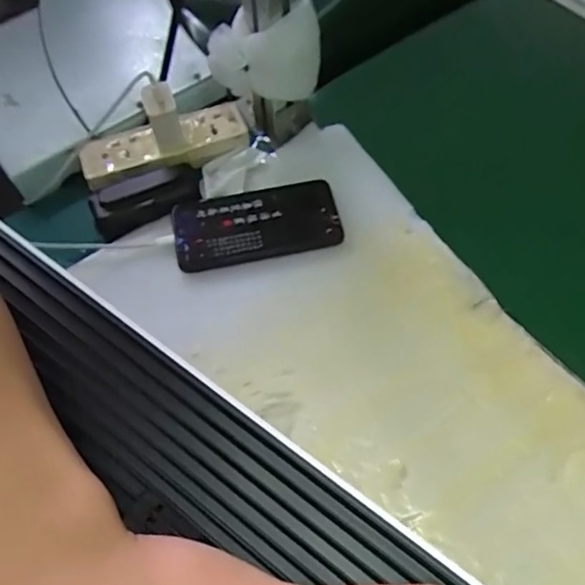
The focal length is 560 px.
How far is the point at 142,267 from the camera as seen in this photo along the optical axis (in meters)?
0.53

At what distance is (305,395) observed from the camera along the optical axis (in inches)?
18.30

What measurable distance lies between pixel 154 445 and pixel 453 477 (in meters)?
0.27

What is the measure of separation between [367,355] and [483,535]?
0.16 metres

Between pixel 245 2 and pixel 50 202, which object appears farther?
pixel 50 202

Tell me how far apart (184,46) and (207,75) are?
46 mm

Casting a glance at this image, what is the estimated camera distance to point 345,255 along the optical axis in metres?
0.53

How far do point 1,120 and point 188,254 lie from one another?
367mm

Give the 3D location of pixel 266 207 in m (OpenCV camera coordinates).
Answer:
(-0.025, -0.082, 0.542)

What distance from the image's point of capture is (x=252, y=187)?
55.9 centimetres

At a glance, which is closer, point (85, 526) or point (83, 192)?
point (85, 526)

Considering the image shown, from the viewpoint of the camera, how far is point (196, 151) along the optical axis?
584mm

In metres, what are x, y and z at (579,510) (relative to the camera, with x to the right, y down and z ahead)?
(0.207, 0.158, 0.402)

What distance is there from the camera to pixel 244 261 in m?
0.52

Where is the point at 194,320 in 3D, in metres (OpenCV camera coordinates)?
(-0.090, 0.026, 0.509)

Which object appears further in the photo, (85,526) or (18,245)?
(18,245)

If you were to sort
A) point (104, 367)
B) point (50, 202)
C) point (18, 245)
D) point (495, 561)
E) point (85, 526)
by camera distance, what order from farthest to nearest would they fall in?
point (50, 202) > point (495, 561) > point (18, 245) > point (104, 367) > point (85, 526)

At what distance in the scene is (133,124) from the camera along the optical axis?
593mm

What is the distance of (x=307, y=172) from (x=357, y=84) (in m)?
0.17

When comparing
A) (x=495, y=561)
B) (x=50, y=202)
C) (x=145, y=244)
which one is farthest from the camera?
(x=50, y=202)

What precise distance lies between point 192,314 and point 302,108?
24.3cm

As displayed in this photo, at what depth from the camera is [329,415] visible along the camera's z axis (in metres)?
0.45

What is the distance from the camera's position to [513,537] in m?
0.40
